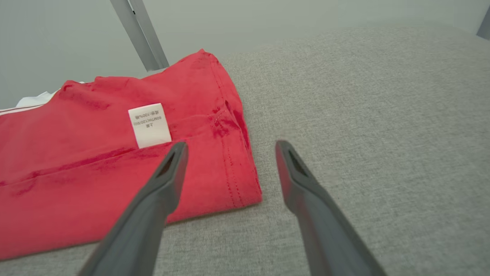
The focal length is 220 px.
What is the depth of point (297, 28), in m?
0.596
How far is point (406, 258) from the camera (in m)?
0.105
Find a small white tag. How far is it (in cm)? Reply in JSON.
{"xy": [146, 116], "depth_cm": 17.6}
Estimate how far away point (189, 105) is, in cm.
21.2
